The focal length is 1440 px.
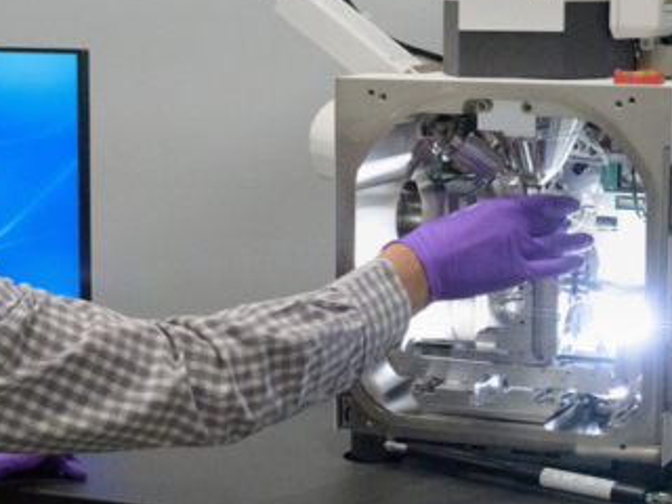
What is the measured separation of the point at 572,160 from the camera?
1.34 metres

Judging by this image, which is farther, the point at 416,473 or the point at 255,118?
the point at 255,118

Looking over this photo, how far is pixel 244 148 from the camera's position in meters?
2.12

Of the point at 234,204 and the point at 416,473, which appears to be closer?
the point at 416,473

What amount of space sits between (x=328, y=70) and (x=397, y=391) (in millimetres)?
776

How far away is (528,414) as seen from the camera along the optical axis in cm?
132

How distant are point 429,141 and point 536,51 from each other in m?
0.14

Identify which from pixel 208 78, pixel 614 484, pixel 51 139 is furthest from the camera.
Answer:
pixel 208 78

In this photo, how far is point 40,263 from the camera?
183 cm

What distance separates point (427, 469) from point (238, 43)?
3.01 feet

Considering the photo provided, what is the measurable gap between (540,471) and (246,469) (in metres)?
0.28

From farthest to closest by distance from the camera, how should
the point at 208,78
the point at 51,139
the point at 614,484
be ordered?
1. the point at 208,78
2. the point at 51,139
3. the point at 614,484

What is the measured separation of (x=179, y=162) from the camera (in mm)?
2152

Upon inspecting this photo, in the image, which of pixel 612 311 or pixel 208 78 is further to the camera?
pixel 208 78

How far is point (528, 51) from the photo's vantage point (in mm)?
1271

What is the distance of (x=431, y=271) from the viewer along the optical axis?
1219mm

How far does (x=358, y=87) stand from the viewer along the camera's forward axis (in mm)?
1304

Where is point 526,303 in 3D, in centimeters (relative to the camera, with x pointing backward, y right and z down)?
(-134, 18, 5)

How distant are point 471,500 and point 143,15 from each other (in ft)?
3.62

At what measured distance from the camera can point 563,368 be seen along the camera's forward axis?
1.33m

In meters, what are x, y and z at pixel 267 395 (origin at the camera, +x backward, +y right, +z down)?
(-1.12, -0.05, 0.11)

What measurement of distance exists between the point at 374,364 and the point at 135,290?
1058mm

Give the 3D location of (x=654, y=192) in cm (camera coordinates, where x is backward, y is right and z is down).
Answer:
(-122, 27, -5)
